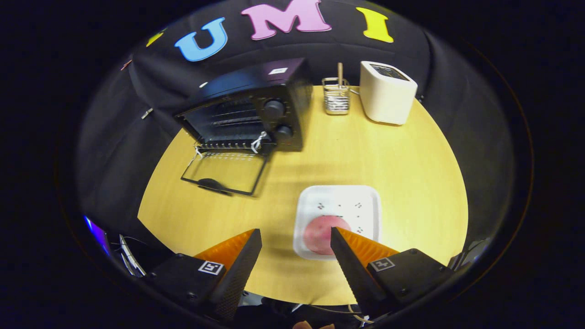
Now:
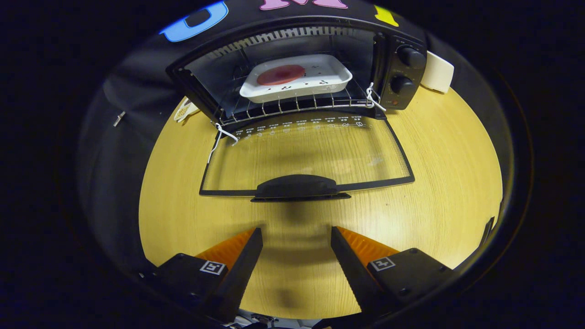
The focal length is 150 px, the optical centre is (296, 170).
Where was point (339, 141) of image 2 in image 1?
[247, 167]
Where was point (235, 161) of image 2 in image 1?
[203, 167]
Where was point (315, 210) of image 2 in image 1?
[220, 201]
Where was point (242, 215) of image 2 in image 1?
[195, 196]
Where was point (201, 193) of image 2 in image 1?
[183, 180]
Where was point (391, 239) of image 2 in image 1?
hidden
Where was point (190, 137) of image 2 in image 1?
[190, 147]
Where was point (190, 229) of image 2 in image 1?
[173, 199]
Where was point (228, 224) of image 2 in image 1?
[189, 199]
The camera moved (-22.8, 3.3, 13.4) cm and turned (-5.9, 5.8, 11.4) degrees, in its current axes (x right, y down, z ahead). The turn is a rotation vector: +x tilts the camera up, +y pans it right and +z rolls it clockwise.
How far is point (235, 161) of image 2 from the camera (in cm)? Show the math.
In image 1: (203, 167)
Lens distortion: too large to triangulate
Estimated depth ≈ 23.7 cm
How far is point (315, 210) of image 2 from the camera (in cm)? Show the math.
In image 1: (220, 201)
Lens distortion: too large to triangulate
Estimated depth ≈ 18.7 cm
